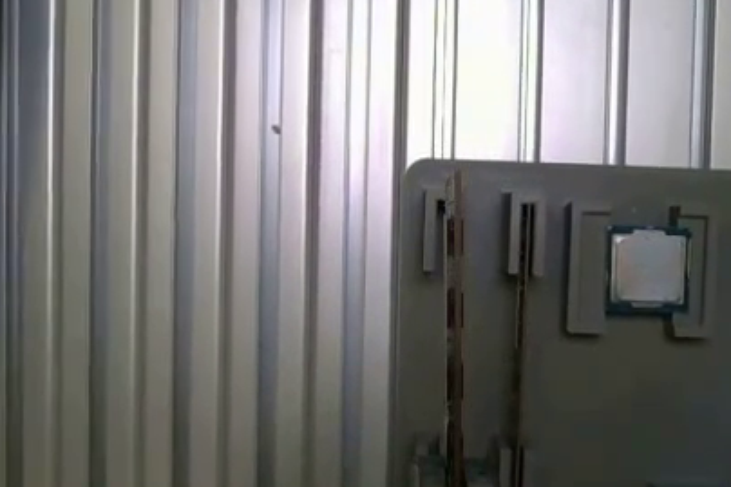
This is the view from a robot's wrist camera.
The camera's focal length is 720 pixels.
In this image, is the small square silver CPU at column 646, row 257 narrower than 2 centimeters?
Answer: No
